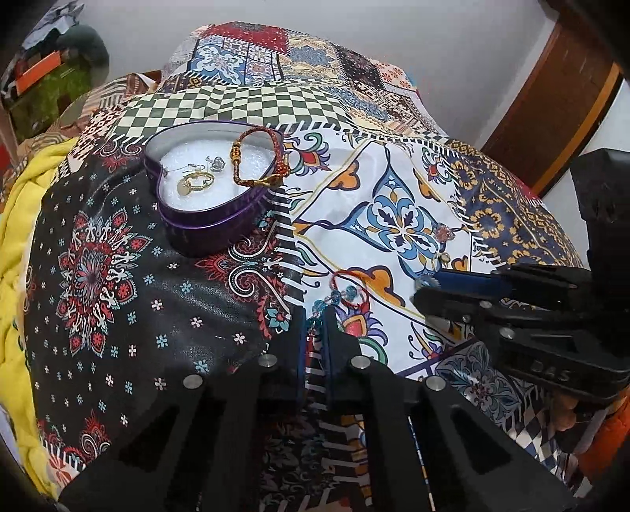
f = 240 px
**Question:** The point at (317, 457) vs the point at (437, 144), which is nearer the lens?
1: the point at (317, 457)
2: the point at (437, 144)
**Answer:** 1

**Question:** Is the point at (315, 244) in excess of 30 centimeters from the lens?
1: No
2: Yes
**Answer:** 1

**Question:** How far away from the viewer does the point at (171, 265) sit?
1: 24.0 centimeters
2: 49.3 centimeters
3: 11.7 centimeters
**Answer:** 3

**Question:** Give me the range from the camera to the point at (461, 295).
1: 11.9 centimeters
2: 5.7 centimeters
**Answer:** 1

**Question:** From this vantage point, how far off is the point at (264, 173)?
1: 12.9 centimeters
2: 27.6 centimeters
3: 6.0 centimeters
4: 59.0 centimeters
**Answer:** 1

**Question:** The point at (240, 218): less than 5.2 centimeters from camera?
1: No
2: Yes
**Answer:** 1

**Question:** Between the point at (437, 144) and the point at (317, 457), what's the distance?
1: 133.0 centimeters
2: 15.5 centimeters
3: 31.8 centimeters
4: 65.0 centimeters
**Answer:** 3

